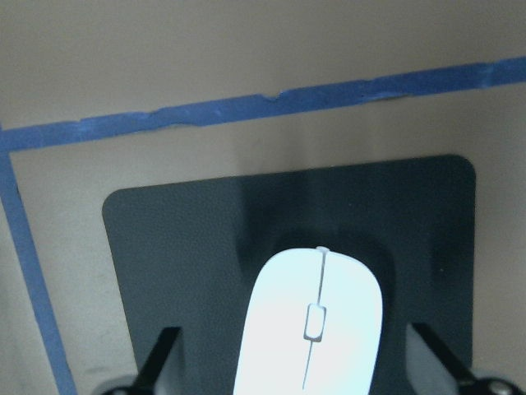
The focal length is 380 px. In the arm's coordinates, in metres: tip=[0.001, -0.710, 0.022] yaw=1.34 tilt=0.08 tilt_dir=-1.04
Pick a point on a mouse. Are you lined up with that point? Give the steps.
Mouse: pixel (313, 328)
Going straight down, the gripper lands at: (292, 335)
Offset right in the image: about 0.009 m
Offset up in the image: about 0.003 m
Image right, in the arm's axes = (cos(yaw), sin(yaw)) = (cos(1.34), sin(1.34)) = (0.229, 0.973)
Image up, in the arm's axes = (-sin(yaw), cos(yaw)) = (-0.973, 0.229)
Move = offset right * image right + offset up * image up = 0.009 * (0.229, 0.973) + 0.003 * (-0.973, 0.229) = (-0.001, 0.009) m
Goal = tip + move = (0.001, -0.710) + (-0.001, 0.009) = (0.000, -0.701) m
Distance to move = sqrt((-0.001)^2 + 0.009^2) = 0.009 m
Lined up (within 0.02 m)? 0.009 < 0.02, so yes
